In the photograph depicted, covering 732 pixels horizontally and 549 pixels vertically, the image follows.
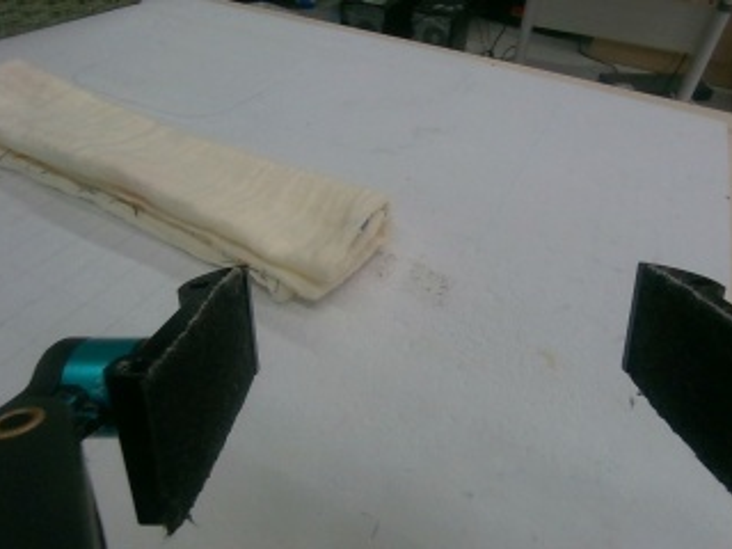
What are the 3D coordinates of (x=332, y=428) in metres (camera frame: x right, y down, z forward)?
(-0.012, 0.055, 0.176)

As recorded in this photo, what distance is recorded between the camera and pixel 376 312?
0.217 meters

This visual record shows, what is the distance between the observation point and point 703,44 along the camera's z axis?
1528 millimetres

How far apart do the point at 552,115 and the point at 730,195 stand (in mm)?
132

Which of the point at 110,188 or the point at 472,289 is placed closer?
the point at 472,289

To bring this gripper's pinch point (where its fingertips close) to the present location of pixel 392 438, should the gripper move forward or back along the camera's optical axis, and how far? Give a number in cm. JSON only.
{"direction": "forward", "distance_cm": 6.2}

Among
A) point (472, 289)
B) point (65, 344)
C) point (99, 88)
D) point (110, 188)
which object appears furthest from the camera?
point (99, 88)

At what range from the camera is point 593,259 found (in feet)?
0.810

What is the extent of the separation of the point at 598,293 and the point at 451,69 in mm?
278

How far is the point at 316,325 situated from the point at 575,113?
28.4cm

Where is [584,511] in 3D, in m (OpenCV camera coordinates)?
(0.071, 0.076, 0.156)

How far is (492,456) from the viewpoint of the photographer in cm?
17.0

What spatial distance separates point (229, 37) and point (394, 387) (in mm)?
415

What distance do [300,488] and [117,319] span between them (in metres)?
0.108

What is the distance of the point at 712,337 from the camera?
76 millimetres

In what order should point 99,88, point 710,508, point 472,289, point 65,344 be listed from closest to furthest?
point 65,344, point 710,508, point 472,289, point 99,88

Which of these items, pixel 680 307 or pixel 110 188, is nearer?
pixel 680 307

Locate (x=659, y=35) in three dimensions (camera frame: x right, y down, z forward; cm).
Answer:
(98.1, -79.8, 160.3)

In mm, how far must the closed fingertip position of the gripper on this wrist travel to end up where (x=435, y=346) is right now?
96

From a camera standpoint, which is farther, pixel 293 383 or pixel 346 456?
pixel 293 383

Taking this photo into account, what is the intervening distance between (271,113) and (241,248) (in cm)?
17.0

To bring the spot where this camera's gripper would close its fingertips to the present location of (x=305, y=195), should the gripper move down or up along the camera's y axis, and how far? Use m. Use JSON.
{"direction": "up", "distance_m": 0.047}

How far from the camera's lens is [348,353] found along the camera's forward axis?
200 millimetres

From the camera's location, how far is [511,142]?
0.335 metres

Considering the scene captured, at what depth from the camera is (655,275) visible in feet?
0.296

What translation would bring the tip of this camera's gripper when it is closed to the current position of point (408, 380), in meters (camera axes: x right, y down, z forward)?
(0.003, 0.033, 0.079)

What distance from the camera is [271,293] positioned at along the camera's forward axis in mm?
222
